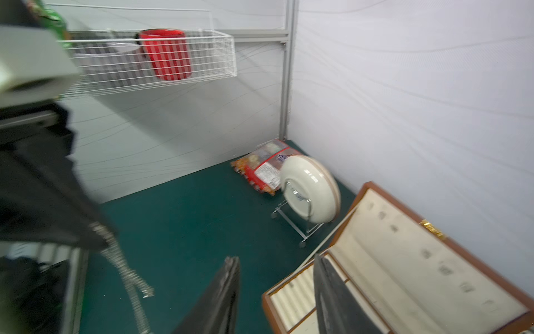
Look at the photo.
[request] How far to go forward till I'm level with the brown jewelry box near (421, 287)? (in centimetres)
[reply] 13.8 cm
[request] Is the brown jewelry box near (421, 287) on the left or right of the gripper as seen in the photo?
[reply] Right
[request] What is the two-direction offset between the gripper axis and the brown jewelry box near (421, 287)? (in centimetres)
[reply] 25.4 cm to the right, 23.4 cm down
